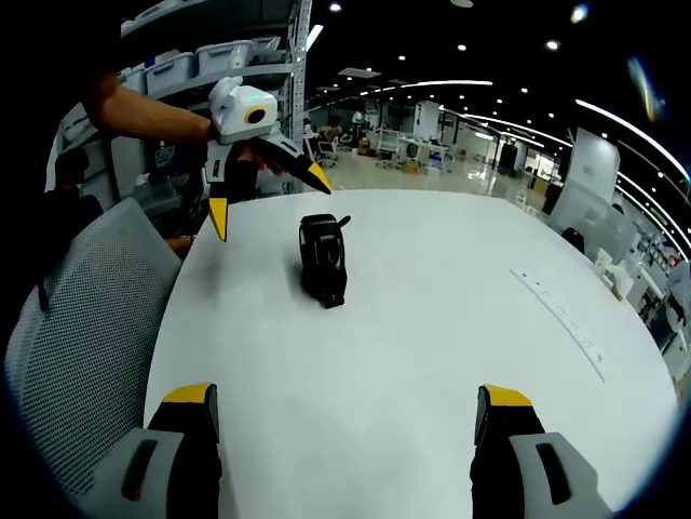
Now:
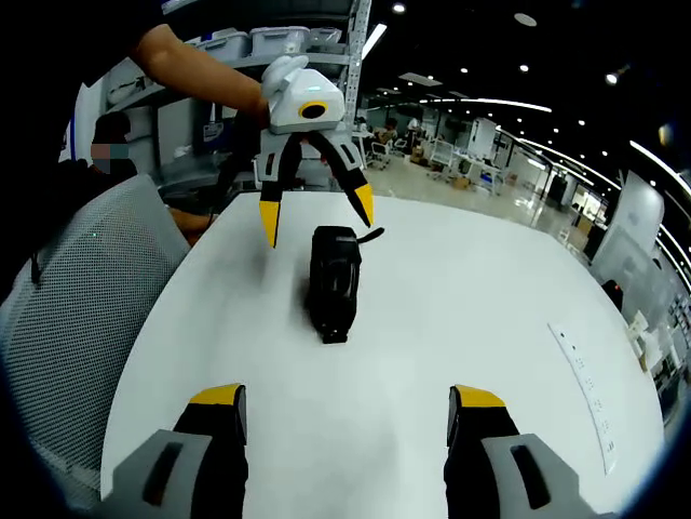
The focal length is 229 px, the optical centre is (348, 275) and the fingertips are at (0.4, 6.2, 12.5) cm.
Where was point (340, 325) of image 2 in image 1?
[337, 291]
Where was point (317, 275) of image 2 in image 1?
[312, 253]
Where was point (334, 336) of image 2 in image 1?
[334, 301]
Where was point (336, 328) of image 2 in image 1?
[334, 293]
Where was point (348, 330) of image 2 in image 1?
[343, 294]
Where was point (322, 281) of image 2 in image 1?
[317, 257]
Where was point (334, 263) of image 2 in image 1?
[324, 240]
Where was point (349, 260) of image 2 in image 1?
[335, 236]
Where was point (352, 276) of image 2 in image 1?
[340, 249]
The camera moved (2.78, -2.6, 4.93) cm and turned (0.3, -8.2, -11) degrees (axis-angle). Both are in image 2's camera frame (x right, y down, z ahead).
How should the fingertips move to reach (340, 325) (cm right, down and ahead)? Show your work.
In image 1: (337, 291)
Lens distortion: small
Without the rotation = (337, 291) rotated by (-0.3, 8.2, 11) degrees = (367, 293)
Disparity in y = 293 − 325 = -32 px
Pixels from centre = 293 − 275 = 18 px
Depth = (focal length × move down − pixels from centre × move ahead) ÷ disparity = (229 × (-2.6) − 18 × 4.93) ÷ (-32) = (-595.4 − 88.74) ÷ (-32) = -684.14 ÷ (-32) = 21.4 cm
Right of the camera = (x − centre x) × depth ÷ focal length = (340 − 348) × 21.4 ÷ 229 = -0.7 cm
Down from the camera = (y − centre y) × depth ÷ focal length = (325 − 275) × 21.4 ÷ 229 = 4.7 cm
Offset = (right, down, depth) − fingertips = (-0.7, 4.7, 21.4) − (0.4, 6.2, 12.5) = (-1.1, -1.5, 8.9) cm
Between the fingers? no
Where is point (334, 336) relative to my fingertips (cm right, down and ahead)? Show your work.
In image 1: (334, 301)
Lens distortion: small
Without the rotation = (334, 301) rotated by (-0.3, 8.2, 11) degrees = (362, 302)
Disparity in y = 302 − 336 = -34 px
Pixels from centre = 302 − 275 = 27 px
Depth = (focal length × move down − pixels from centre × move ahead) ÷ disparity = (229 × (-2.6) − 27 × 4.93) ÷ (-34) = (-595.4 − 133.11) ÷ (-34) = -728.51 ÷ (-34) = 21.4 cm
Right of the camera = (x − centre x) × depth ÷ focal length = (334 − 348) × 21.4 ÷ 229 = -1.3 cm
Down from the camera = (y − centre y) × depth ÷ focal length = (336 − 275) × 21.4 ÷ 229 = 5.7 cm
Offset = (right, down, depth) − fingertips = (-1.3, 5.7, 21.4) − (0.4, 6.2, 12.5) = (-1.7, -0.5, 8.9) cm
Between the fingers? no
